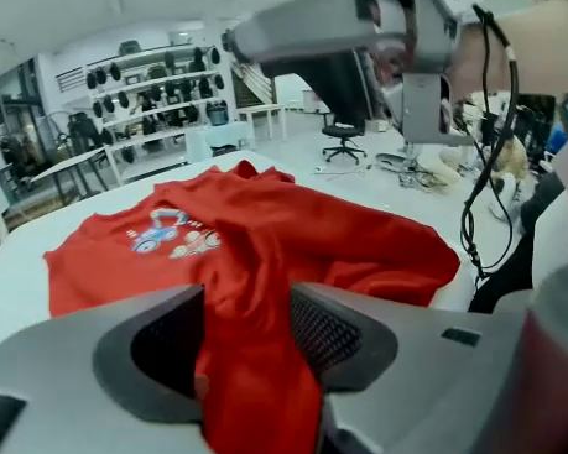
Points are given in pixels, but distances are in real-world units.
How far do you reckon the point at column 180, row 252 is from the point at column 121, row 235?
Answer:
12.7 centimeters.
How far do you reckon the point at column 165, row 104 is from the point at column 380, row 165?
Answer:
325.8 centimeters.
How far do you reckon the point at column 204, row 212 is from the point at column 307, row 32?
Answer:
22.9 centimeters.
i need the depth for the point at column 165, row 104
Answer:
205.1 centimeters.
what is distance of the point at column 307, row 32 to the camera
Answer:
7.0 centimeters.
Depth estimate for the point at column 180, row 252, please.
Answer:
20.6 centimeters.
